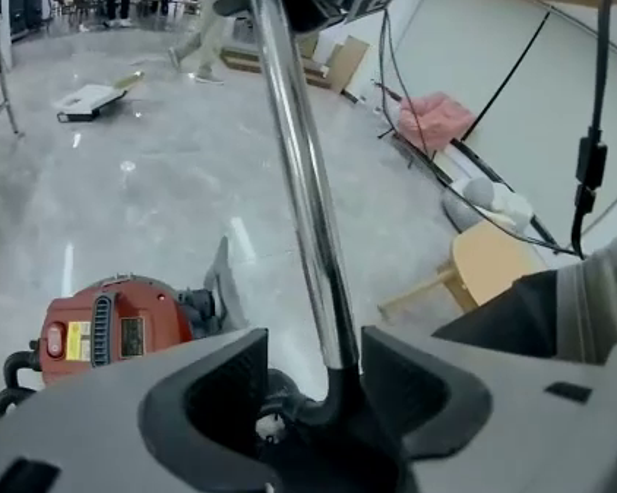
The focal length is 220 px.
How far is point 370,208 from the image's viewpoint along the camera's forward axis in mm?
1464

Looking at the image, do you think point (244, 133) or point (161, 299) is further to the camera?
point (244, 133)

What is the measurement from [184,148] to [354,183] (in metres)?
1.183

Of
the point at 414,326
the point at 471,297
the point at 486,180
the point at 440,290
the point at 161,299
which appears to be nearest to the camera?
the point at 161,299

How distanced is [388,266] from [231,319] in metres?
0.997

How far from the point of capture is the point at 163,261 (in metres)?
0.769

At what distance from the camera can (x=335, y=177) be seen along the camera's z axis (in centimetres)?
153.2

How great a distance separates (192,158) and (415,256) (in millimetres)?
1492

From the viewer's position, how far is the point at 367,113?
280.3 centimetres

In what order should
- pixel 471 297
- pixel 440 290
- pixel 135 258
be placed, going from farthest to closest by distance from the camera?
1. pixel 440 290
2. pixel 135 258
3. pixel 471 297

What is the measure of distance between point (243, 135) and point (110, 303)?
1.495 metres

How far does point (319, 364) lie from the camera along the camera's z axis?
772 mm

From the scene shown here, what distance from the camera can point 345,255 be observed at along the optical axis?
113.0 centimetres

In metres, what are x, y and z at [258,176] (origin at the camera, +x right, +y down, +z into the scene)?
(-0.300, -0.413, 1.245)

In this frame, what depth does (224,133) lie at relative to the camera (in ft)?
4.532

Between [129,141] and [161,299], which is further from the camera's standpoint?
[129,141]

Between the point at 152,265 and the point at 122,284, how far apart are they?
508mm

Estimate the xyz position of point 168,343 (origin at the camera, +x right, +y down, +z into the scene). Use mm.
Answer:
(-209, 149, 292)

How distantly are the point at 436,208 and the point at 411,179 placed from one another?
0.399 m

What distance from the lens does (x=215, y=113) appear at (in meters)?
1.504

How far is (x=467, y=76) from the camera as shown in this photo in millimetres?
1855

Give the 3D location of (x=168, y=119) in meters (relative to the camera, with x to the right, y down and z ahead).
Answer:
(-0.998, -0.882, 1.261)

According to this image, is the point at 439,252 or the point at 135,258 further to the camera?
the point at 439,252
